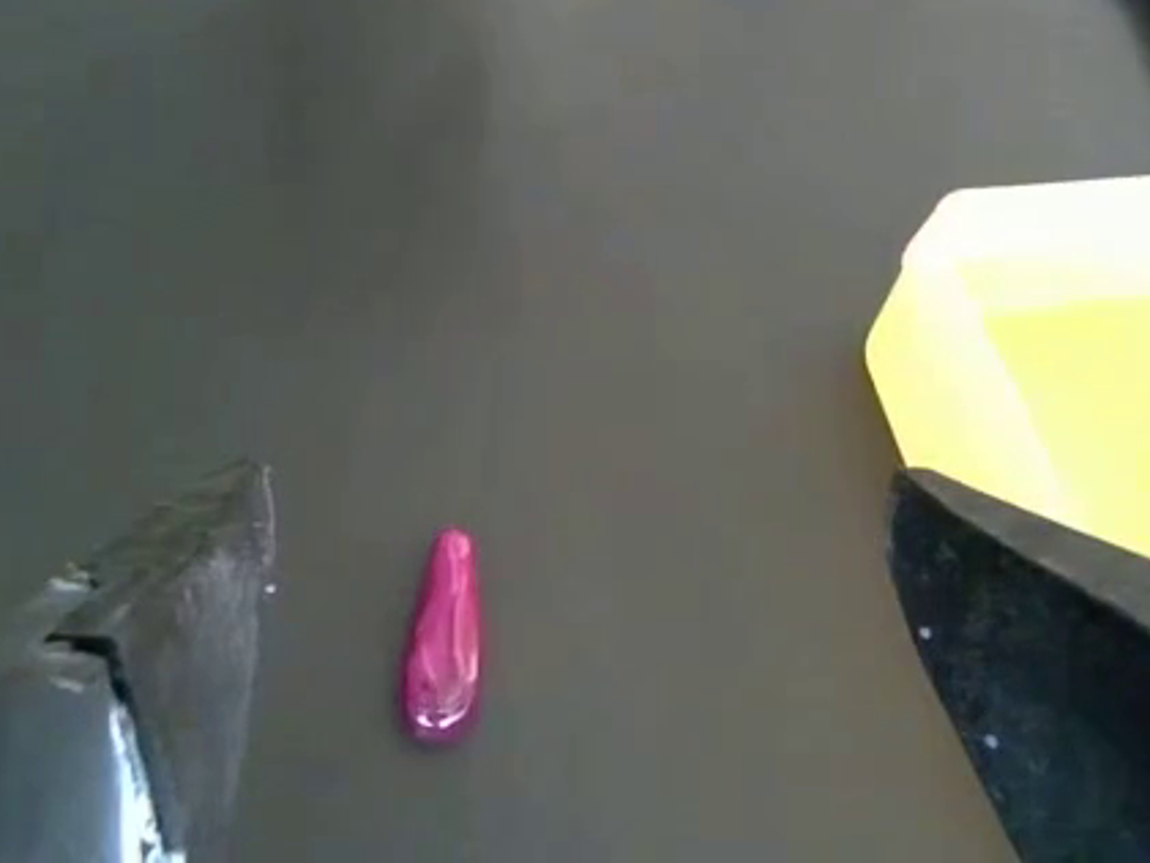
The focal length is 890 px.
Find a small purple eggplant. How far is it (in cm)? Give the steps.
Location: (443, 667)
Opposite edges: (441, 533), (441, 744)
Apparent size = 744 - 533 = 211 px
True size ~ 5.5 cm
Depth = focal length * true size / apparent size = 890 * 5.5 / 211 = 23.2 cm
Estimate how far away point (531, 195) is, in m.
0.322
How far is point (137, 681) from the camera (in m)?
0.067
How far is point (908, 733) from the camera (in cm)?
24.9
